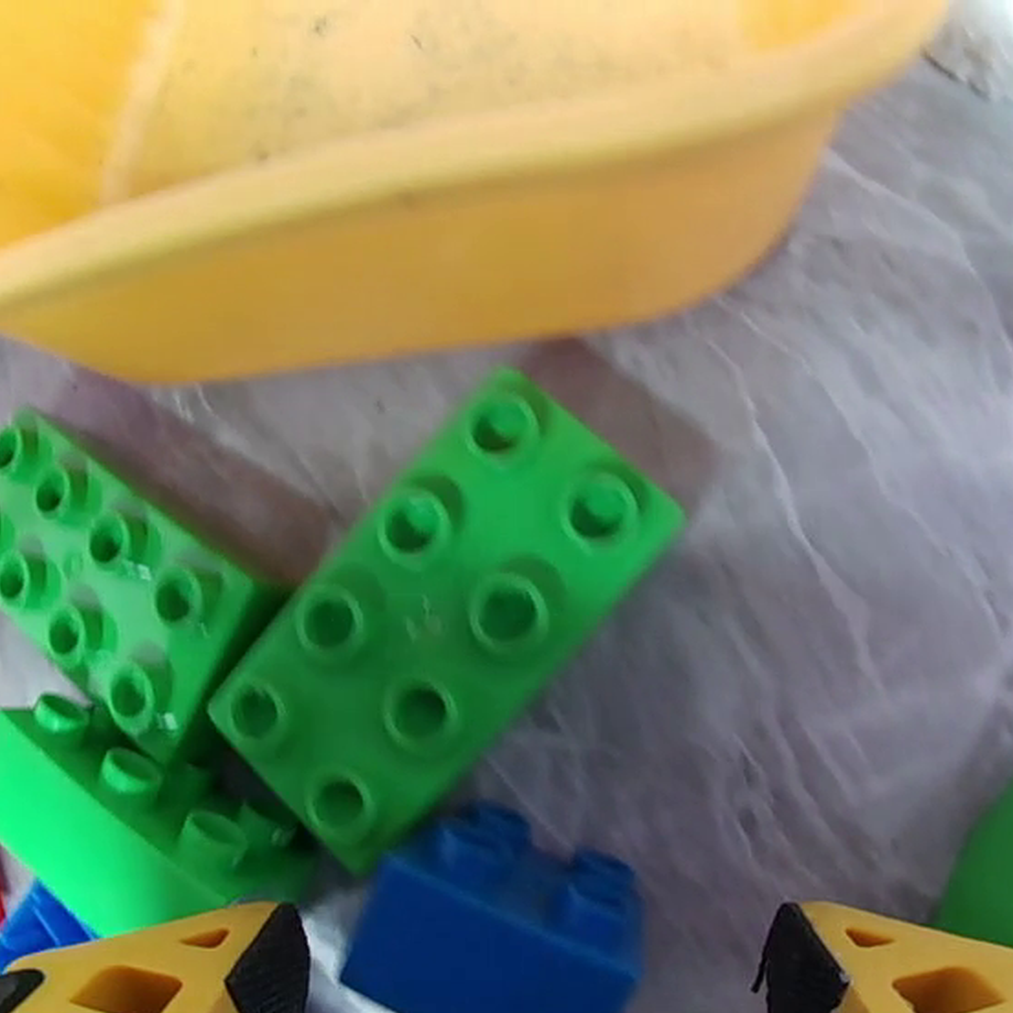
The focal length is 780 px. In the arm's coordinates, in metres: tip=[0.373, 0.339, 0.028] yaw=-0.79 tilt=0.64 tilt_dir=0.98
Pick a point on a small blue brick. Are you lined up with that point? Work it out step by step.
Small blue brick: at (491, 944)
Spot straight below the gripper: (546, 945)
Error right in the picture ~ -0.004 m
Error up in the picture ~ 0.006 m
Picture right, in the arm's axes = (cos(yaw), sin(yaw)) = (cos(-0.79), sin(-0.79)) = (0.704, -0.710)
Picture up, in the arm's axes = (-sin(yaw), cos(yaw)) = (0.710, 0.704)
Move = error right * picture right + error up * picture up = -0.004 * (0.704, -0.710) + 0.006 * (0.710, 0.704) = (0.001, 0.007) m
Goal = tip + move = (0.373, 0.339) + (0.001, 0.007) = (0.374, 0.346) m
Length of the move = sqrt(0.001**2 + 0.007**2) = 0.007 m
Lined up (within 0.02 m)? 0.007 < 0.02, so yes
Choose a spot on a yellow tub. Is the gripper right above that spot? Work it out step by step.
Yellow tub: at (383, 239)
Spot straight below the gripper: (546, 945)
Error right in the picture ~ -0.011 m
Error up in the picture ~ 0.077 m
Picture right, in the arm's axes = (cos(yaw), sin(yaw)) = (cos(-0.79), sin(-0.79)) = (0.704, -0.710)
Picture up, in the arm's axes = (-sin(yaw), cos(yaw)) = (0.710, 0.704)
Move = error right * picture right + error up * picture up = -0.011 * (0.704, -0.710) + 0.077 * (0.710, 0.704) = (0.047, 0.062) m
Goal = tip + move = (0.373, 0.339) + (0.047, 0.062) = (0.420, 0.401) m
Length of the move = sqrt(0.047**2 + 0.062**2) = 0.078 m
Lined up (within 0.02 m)? 0.078 >= 0.02, so no
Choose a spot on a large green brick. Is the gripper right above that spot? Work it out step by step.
Large green brick: at (446, 616)
Spot straight below the gripper: (546, 945)
Error right in the picture ~ -0.012 m
Error up in the picture ~ 0.042 m
Picture right, in the arm's axes = (cos(yaw), sin(yaw)) = (cos(-0.79), sin(-0.79)) = (0.704, -0.710)
Picture up, in the arm's axes = (-sin(yaw), cos(yaw)) = (0.710, 0.704)
Move = error right * picture right + error up * picture up = -0.012 * (0.704, -0.710) + 0.042 * (0.710, 0.704) = (0.021, 0.038) m
Goal = tip + move = (0.373, 0.339) + (0.021, 0.038) = (0.394, 0.377) m
Length of the move = sqrt(0.021**2 + 0.038**2) = 0.043 m
Lined up (within 0.02 m)? 0.043 >= 0.02, so no
